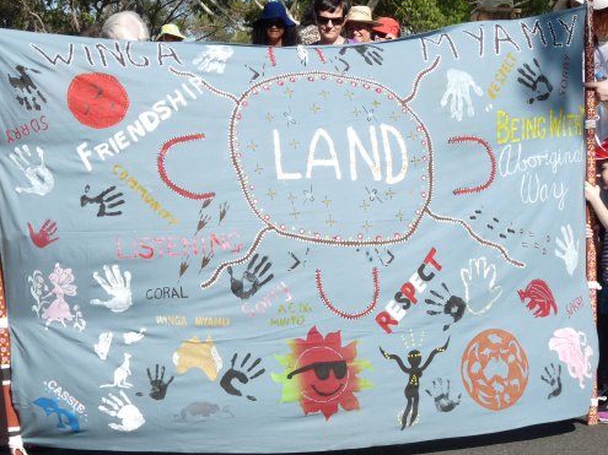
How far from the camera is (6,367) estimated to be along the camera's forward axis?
433 centimetres

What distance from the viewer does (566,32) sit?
4.98 meters

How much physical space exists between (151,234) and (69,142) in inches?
19.1

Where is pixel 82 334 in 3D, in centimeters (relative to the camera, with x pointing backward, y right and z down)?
(-433, -87, 42)

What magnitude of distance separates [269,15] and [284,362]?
87.7 inches

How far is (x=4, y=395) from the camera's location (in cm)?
446

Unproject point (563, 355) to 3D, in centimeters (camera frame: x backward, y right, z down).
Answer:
(-486, 113, 56)

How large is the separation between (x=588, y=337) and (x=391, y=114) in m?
1.36

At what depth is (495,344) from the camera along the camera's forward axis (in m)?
4.72

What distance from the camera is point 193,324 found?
4.37 meters

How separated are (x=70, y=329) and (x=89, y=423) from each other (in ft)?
1.25

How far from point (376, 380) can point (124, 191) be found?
1281mm

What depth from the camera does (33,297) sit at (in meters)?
4.32

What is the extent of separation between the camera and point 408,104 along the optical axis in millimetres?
4654

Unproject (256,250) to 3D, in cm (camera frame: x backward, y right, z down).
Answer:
(-442, -19, 9)

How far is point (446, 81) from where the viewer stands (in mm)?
4732

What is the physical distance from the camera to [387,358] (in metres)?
4.55

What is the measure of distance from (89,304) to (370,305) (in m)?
1.14
